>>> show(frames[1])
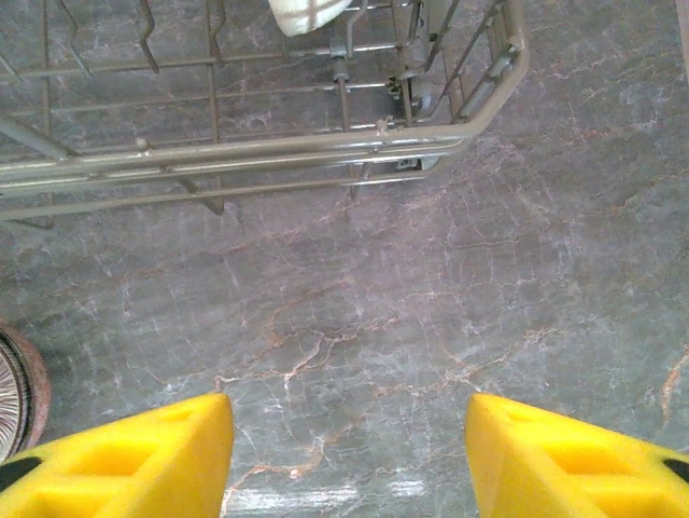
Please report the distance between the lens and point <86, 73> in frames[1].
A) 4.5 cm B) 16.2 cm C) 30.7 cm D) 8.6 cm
C
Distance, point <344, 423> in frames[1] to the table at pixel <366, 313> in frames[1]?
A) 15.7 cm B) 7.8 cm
B
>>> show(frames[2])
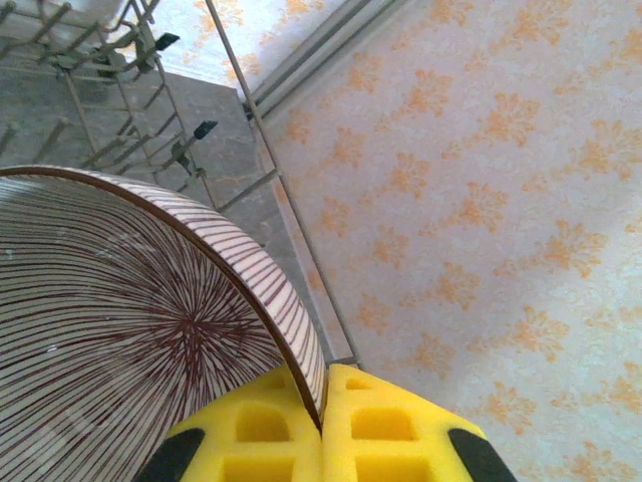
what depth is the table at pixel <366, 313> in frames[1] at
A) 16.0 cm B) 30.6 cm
B
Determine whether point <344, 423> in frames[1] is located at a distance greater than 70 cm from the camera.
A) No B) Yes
A
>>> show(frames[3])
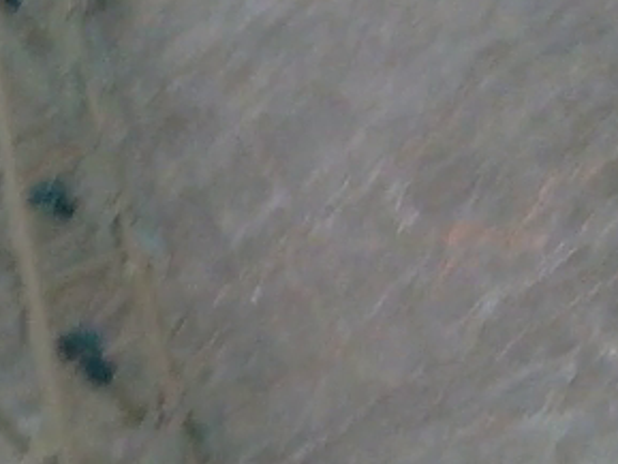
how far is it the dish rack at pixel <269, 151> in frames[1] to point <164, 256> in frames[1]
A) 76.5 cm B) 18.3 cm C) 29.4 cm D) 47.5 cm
B
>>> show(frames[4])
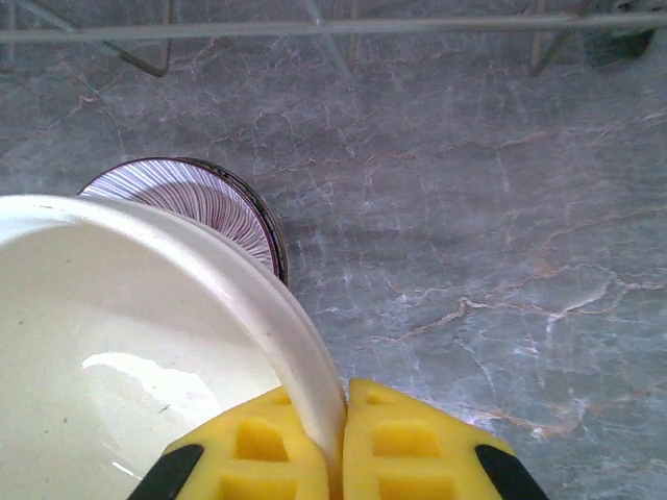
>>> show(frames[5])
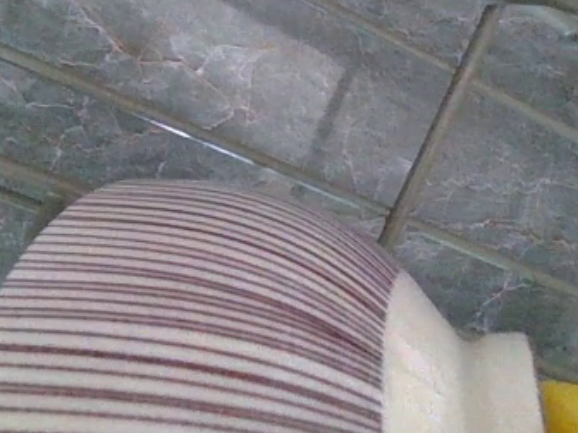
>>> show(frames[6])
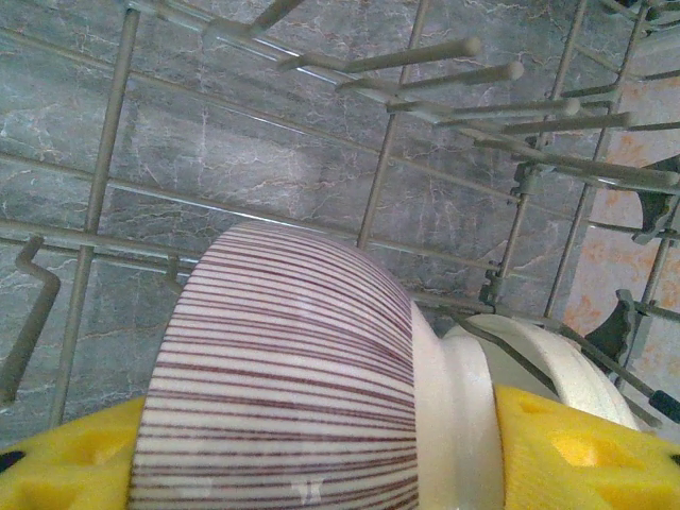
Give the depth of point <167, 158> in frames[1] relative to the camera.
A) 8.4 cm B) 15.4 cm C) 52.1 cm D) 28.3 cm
B
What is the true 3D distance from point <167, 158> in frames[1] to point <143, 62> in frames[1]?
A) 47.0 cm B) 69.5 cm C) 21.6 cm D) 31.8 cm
C
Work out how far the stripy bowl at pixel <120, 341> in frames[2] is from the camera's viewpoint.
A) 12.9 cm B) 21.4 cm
A
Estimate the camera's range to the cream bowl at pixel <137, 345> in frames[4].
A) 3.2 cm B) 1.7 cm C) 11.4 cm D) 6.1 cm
C
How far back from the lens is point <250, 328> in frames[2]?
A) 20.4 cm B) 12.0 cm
B
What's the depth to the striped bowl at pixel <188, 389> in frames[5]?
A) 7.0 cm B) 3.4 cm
A
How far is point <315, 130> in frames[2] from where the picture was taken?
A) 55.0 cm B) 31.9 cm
A
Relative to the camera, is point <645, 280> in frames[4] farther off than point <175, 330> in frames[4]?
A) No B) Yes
B
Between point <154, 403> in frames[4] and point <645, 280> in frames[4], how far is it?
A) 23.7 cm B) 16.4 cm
A
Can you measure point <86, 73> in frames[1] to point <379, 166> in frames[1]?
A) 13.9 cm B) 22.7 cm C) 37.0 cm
B
